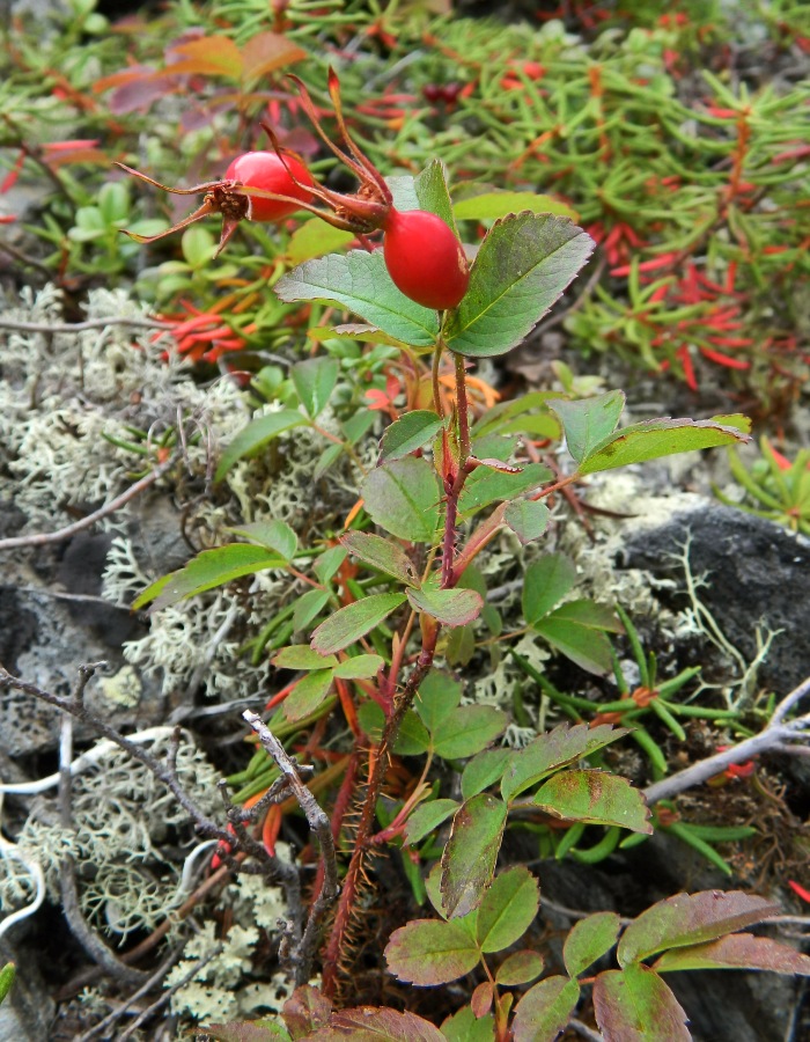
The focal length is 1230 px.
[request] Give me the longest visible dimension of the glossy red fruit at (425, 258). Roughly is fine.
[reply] 2 centimetres.
